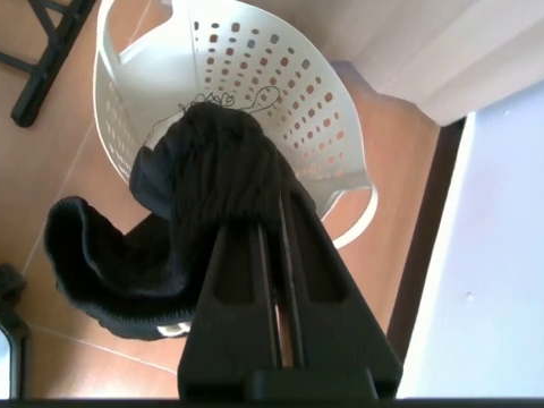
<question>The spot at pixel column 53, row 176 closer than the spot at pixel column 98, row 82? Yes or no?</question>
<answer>no</answer>
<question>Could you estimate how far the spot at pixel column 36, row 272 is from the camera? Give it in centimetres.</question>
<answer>70.7</answer>
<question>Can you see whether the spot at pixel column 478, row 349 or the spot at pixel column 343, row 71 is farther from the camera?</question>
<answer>spot at pixel column 343, row 71</answer>
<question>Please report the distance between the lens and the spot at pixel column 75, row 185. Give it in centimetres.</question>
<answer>75.4</answer>
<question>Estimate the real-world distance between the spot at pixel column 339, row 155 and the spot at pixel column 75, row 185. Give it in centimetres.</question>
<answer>55.0</answer>
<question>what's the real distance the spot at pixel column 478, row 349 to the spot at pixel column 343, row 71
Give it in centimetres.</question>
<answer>69.0</answer>
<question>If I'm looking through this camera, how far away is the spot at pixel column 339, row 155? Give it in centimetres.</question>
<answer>64.6</answer>
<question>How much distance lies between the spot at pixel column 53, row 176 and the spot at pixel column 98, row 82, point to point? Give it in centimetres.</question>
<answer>37.1</answer>
